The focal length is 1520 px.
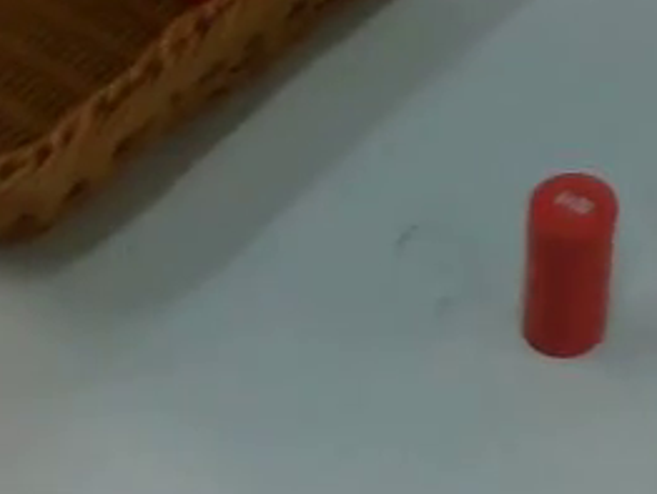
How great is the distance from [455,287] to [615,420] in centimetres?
8.0

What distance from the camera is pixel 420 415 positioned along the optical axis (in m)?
0.493

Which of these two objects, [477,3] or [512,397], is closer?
[512,397]

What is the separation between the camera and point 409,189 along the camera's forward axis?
57.0cm

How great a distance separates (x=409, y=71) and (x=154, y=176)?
0.371ft

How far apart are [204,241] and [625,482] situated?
0.181 meters

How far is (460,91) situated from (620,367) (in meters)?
0.155

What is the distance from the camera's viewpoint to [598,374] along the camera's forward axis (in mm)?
499

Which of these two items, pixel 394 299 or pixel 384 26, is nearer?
pixel 394 299

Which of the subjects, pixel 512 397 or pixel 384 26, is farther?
pixel 384 26

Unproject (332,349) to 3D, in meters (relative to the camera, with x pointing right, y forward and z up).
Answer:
(0.001, 0.516, -0.035)

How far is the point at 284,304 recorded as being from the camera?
1.750 feet

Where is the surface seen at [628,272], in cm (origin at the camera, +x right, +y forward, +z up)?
(10.5, 53.2, -0.9)

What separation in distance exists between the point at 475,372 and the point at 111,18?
9.00 inches

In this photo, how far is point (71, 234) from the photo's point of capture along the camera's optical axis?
0.566 metres

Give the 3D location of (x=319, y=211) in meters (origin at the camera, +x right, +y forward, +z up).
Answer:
(-0.003, 0.565, 0.013)

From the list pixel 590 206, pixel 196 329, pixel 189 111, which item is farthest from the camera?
pixel 189 111

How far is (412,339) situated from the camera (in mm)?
516

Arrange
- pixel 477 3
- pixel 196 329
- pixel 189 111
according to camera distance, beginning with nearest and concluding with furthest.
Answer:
pixel 196 329, pixel 189 111, pixel 477 3

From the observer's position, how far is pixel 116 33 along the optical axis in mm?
624

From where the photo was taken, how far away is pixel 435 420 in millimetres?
491

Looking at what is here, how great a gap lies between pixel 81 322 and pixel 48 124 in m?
0.090

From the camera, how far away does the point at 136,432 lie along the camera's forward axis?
19.53 inches
